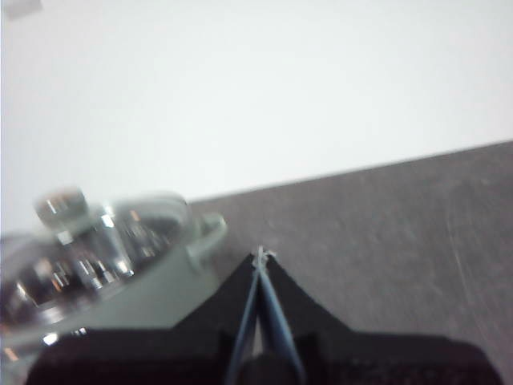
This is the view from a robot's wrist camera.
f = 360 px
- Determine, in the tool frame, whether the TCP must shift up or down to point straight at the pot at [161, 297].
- down
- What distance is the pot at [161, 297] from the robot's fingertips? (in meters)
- 0.220 metres
